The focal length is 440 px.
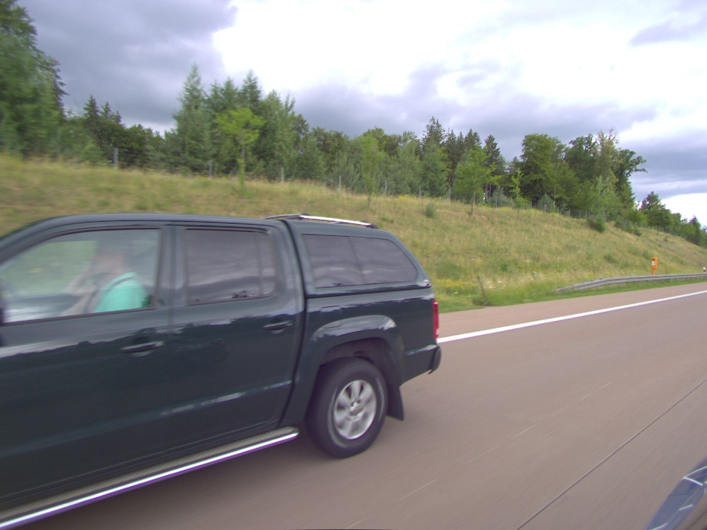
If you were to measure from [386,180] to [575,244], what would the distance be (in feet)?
60.9

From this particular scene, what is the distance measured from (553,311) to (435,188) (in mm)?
37517

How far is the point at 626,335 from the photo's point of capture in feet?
29.7

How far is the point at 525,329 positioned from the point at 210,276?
8.93m

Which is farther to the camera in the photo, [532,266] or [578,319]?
[532,266]

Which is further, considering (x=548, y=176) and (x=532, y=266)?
(x=548, y=176)

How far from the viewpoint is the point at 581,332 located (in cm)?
934

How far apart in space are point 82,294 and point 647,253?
63067 millimetres

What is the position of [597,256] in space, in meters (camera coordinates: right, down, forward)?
(21.10, -0.69, 38.35)

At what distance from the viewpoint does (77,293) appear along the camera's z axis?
102 inches

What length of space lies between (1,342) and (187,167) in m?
28.8

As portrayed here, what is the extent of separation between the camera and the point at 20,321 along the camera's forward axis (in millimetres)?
2106

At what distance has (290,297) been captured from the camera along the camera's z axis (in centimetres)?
302

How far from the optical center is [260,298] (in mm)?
2998

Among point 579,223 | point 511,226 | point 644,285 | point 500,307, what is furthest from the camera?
point 579,223

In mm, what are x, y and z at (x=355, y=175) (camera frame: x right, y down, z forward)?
(213, -8268, 41682)

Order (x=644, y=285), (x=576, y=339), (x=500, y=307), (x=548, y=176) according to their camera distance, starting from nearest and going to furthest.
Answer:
(x=576, y=339), (x=500, y=307), (x=644, y=285), (x=548, y=176)

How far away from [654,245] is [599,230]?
16315mm

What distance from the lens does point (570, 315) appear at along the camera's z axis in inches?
490

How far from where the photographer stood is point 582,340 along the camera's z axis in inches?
333

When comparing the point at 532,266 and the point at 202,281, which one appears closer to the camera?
the point at 202,281

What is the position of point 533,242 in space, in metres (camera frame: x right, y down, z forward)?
(14.37, -1.72, 35.29)

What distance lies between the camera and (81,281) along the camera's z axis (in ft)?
11.7
